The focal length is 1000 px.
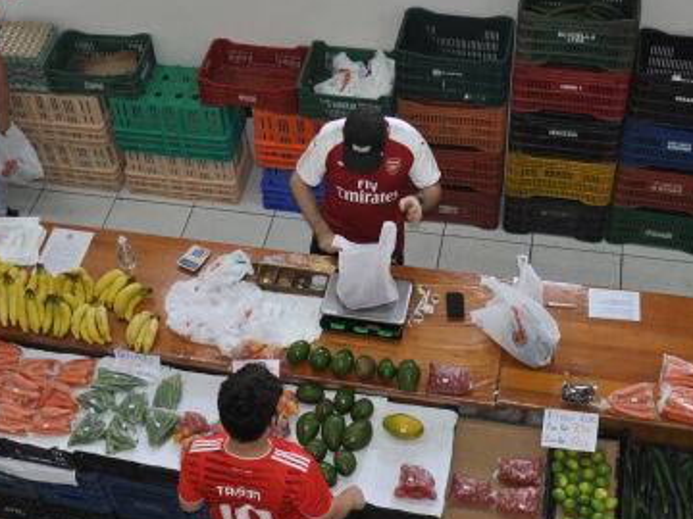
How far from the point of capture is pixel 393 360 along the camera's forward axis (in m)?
5.13

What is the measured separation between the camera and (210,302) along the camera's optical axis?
212 inches

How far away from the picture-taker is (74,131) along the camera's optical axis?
24.6 feet

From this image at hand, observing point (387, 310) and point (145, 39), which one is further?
point (145, 39)

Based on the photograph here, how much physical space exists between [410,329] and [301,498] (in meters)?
1.32

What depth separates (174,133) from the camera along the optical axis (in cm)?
731

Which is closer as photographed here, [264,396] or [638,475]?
[264,396]

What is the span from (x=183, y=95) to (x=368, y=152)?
279 centimetres

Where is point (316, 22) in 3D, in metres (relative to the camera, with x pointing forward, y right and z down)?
(7.07, -0.22, -1.69)

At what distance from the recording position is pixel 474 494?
4.86m

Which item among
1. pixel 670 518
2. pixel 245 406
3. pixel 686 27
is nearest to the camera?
pixel 245 406

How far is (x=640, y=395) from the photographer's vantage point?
4891mm

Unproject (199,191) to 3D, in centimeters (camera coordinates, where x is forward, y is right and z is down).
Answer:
(770, -115, -53)

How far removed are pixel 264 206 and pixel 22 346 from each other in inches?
102

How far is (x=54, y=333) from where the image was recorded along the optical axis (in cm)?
537

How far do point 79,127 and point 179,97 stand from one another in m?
0.85

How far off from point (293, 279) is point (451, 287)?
854 millimetres

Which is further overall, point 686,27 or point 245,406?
point 686,27

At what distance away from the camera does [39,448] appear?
502 centimetres

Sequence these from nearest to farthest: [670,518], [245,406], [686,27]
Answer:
1. [245,406]
2. [670,518]
3. [686,27]

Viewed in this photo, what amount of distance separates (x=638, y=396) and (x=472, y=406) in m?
0.77

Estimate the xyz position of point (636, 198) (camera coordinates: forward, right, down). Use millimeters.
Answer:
(6925, 1930, -410)

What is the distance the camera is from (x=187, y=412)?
511cm
